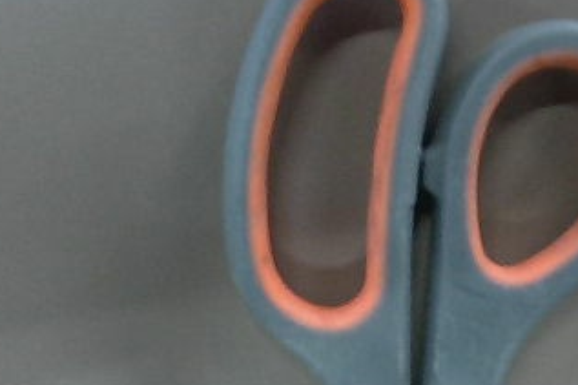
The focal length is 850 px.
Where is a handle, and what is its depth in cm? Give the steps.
Position in the image: (352, 342)
Edge pixels: (225, 216), (411, 232)
Size in pixels = √((411 - 225)² + (232 - 216)²) = 187 px
Actual size ≈ 3.4 cm
Depth = focal length × actual size / size in pixels = 850 × 3.4 / 187 = 15.5 cm
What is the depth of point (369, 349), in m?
0.15
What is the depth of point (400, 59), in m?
0.15
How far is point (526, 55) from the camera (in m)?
0.15
